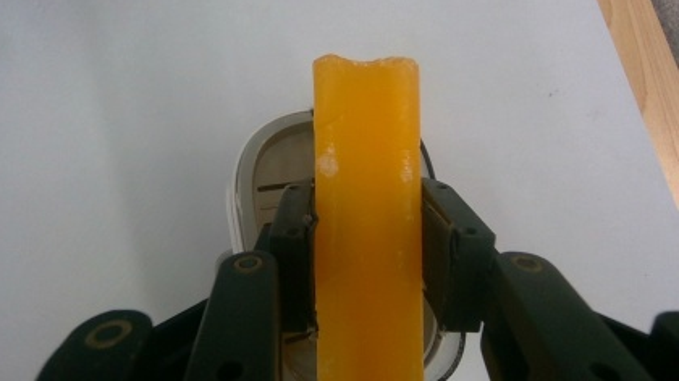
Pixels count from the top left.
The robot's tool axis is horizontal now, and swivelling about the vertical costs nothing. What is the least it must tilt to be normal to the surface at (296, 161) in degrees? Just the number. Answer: 71
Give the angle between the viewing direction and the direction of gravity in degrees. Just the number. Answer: 9
